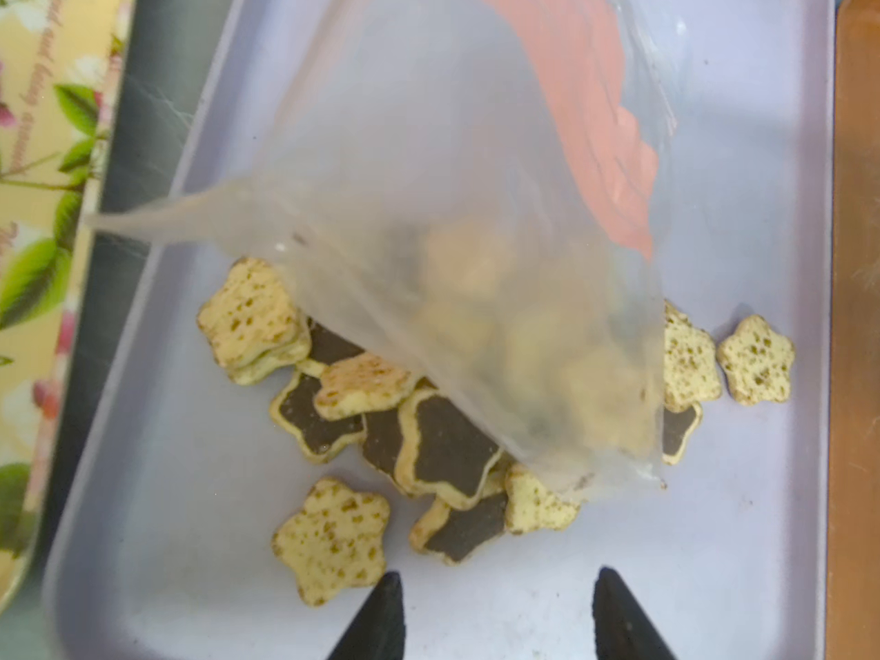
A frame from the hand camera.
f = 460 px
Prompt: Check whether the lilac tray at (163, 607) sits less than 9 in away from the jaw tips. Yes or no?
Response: Yes.

